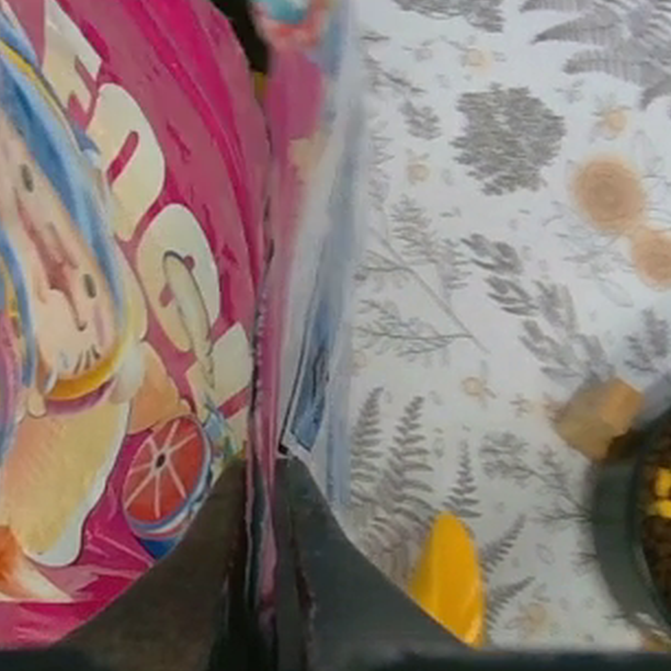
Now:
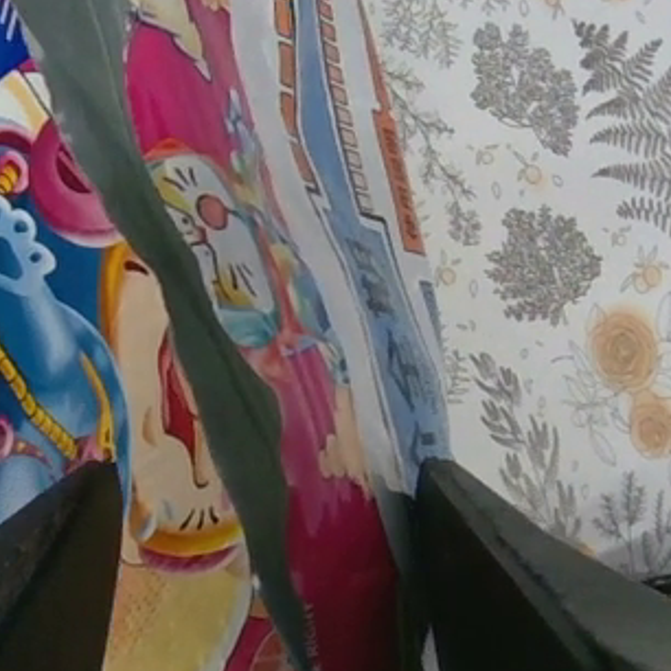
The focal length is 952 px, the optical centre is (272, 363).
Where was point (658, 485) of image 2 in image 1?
out of view
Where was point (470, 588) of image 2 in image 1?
on the gripper
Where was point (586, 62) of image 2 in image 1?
out of view
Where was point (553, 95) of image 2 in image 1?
out of view
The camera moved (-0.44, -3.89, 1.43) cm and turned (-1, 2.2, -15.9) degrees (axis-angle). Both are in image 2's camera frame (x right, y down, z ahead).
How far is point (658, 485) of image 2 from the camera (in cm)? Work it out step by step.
Same point in image 1: out of view, so can't triangulate
Depth by eye ≈ 46.8 cm
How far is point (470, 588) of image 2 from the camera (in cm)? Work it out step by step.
Same point in image 1: it moves with the camera, so can't triangulate
Depth by eye ≈ 11.4 cm
